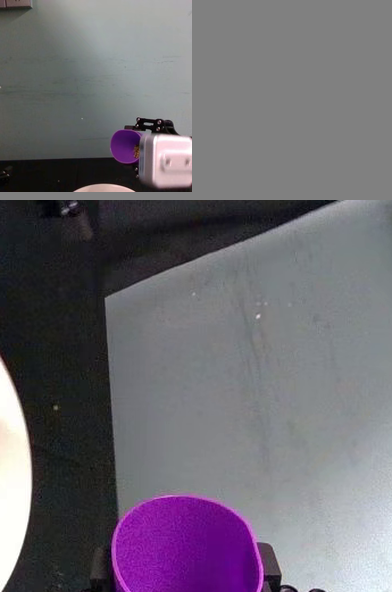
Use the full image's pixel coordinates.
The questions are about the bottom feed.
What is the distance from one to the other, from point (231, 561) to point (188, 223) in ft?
2.542

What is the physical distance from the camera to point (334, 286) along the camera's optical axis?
2.746 ft

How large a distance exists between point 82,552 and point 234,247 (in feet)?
2.346

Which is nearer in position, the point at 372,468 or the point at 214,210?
the point at 372,468

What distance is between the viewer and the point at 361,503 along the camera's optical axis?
707 millimetres

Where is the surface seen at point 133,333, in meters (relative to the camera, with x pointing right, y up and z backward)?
(-0.130, 0.130, -0.921)

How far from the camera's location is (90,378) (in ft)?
1.578

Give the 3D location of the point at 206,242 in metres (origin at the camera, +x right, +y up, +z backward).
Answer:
(0.017, 0.280, -0.822)

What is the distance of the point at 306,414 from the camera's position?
773mm

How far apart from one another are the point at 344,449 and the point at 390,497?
94mm

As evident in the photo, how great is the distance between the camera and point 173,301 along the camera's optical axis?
0.919m

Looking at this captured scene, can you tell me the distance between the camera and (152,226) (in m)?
0.843

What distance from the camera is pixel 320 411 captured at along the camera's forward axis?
76.9 cm

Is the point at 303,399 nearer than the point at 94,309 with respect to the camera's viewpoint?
No

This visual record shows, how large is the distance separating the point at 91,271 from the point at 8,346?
0.239m

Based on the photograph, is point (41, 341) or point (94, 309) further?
point (94, 309)

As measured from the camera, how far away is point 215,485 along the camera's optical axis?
2.532 ft
